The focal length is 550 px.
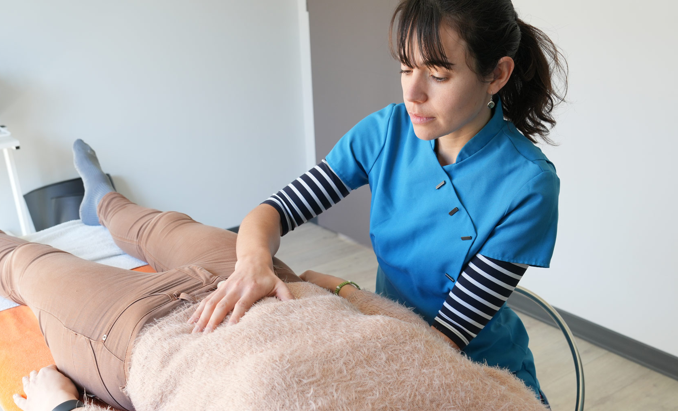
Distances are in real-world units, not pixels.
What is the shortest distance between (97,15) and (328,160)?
6.35ft

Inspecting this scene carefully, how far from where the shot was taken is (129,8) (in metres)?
2.69

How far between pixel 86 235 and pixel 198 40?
139 cm

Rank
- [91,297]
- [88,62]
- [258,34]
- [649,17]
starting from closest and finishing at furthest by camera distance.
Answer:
[91,297]
[649,17]
[88,62]
[258,34]

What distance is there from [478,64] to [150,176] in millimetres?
2384

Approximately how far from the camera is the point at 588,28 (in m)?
2.01

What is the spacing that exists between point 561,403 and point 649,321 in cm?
48

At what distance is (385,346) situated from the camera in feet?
2.73

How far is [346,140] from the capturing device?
4.15 ft

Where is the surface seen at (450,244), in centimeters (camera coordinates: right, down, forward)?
(23, 8, 112)

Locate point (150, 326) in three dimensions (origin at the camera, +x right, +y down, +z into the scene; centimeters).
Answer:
(-36, 23, 104)

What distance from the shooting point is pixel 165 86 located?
2897mm

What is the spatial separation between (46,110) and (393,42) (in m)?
2.13

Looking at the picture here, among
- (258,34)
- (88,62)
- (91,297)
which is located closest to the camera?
(91,297)

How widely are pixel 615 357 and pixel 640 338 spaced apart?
0.13m

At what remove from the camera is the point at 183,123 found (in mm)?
3015

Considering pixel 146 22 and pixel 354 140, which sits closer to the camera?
pixel 354 140

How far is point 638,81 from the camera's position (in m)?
1.92

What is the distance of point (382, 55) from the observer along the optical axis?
2725mm

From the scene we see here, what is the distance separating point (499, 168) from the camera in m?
1.08

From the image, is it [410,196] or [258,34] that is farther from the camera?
[258,34]

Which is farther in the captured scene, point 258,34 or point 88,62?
point 258,34

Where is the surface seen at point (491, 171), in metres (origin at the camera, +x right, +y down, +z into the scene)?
(0.30, -0.07, 1.09)
